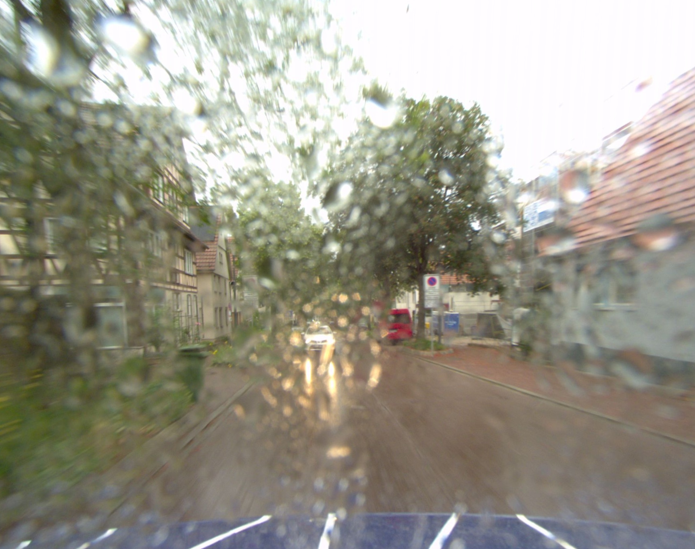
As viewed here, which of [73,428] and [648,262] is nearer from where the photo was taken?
[73,428]

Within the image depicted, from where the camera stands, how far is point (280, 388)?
9.31 metres

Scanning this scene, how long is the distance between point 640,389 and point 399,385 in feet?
16.6

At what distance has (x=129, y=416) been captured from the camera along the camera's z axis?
5.03 m

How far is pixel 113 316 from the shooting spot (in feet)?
43.0

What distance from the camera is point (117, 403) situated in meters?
5.40

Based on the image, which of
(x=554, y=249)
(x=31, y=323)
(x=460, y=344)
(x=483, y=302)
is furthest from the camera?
(x=483, y=302)

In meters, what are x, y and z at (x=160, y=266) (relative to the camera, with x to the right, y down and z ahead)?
(-7.77, -0.26, 15.10)

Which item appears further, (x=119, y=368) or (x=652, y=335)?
(x=119, y=368)

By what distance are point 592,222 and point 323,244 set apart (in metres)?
17.2

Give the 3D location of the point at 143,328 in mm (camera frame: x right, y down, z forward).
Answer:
(-7189, 1924, 12465)

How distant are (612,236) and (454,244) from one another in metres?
6.61

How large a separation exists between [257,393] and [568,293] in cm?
877

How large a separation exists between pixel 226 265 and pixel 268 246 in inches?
271

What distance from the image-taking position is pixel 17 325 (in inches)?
247

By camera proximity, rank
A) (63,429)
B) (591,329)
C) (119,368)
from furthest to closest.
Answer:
(119,368) > (591,329) > (63,429)

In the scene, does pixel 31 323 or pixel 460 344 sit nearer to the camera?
pixel 31 323

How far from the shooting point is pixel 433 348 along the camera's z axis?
1641 centimetres

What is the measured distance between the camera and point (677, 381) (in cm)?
682

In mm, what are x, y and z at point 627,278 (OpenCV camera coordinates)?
(6295, 143, 8617)

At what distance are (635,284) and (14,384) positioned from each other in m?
12.2

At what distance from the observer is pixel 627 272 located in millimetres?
8803

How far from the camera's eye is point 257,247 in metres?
24.4
